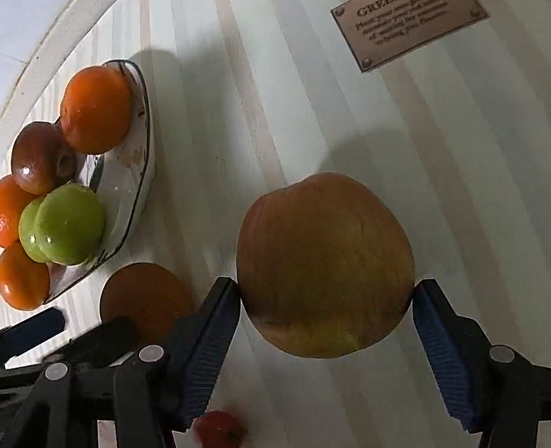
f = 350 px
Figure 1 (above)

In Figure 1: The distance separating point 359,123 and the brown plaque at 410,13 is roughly 7 cm.
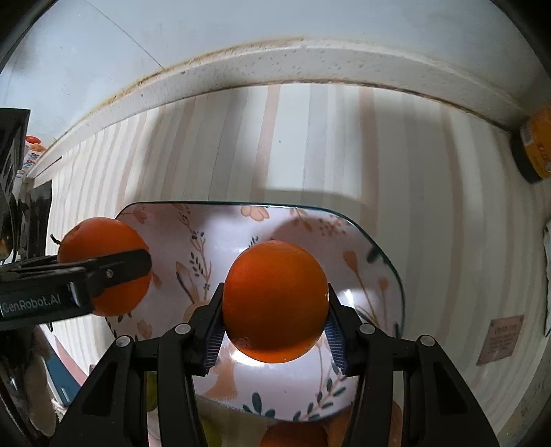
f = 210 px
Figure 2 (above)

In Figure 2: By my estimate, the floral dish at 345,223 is 12 cm from the camera.
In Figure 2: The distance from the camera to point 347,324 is 8 cm.
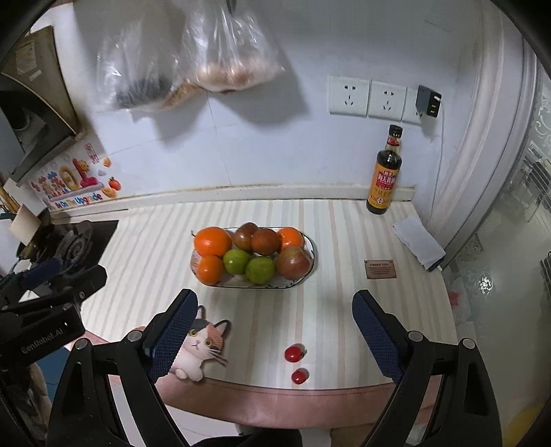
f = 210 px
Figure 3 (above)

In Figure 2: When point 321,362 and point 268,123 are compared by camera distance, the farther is point 268,123.
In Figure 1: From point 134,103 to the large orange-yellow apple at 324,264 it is 19 cm.
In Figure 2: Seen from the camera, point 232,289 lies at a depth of 9 cm.
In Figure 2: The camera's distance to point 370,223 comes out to 14 cm.
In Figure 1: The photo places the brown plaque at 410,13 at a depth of 14 cm.
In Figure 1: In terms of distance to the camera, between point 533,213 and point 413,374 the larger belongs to point 413,374.
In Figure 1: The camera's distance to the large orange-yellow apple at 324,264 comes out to 11 cm.
